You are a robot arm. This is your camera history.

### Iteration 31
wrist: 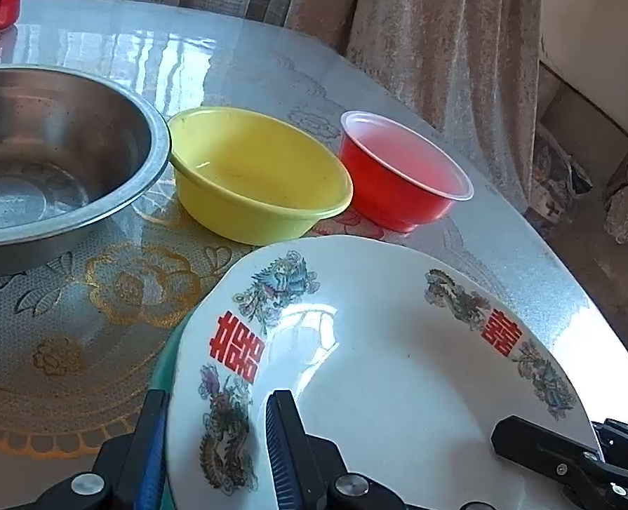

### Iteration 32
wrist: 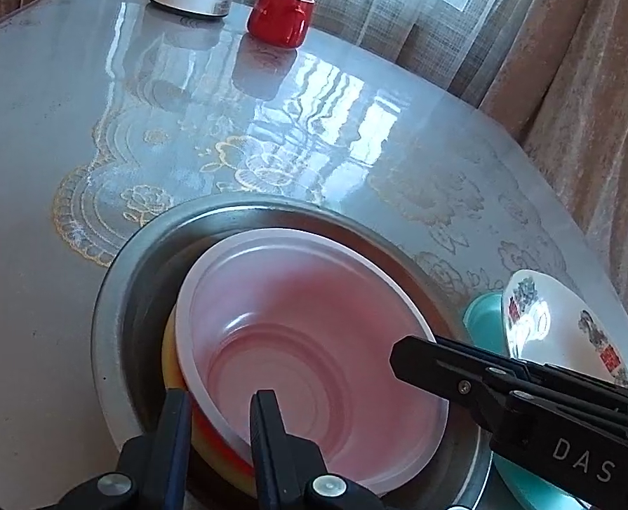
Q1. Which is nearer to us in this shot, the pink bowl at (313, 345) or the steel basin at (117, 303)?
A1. The steel basin

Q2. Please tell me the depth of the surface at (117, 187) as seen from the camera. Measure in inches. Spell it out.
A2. Ten inches

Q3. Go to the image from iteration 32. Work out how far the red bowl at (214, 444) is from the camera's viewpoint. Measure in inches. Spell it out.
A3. Five inches

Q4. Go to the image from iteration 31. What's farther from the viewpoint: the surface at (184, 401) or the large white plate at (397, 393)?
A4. The large white plate at (397, 393)

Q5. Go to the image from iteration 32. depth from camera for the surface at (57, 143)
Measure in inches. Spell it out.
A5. Ten inches

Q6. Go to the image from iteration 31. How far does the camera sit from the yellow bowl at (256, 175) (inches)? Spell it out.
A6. Eleven inches

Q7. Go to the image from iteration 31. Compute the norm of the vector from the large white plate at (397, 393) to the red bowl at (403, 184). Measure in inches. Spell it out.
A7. Six inches

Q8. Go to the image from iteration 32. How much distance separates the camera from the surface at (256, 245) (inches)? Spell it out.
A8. Seven inches

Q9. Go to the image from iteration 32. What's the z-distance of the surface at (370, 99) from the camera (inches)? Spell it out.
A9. Twenty-three inches

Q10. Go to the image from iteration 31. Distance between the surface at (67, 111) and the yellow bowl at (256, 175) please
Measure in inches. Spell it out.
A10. Five inches

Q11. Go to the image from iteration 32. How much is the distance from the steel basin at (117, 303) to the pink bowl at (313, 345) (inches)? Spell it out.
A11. Four inches

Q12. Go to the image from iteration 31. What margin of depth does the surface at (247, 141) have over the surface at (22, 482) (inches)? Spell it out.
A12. Seven inches

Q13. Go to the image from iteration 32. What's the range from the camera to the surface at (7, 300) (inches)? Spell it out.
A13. Six inches

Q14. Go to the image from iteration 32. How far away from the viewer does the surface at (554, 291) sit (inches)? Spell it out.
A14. Thirteen inches

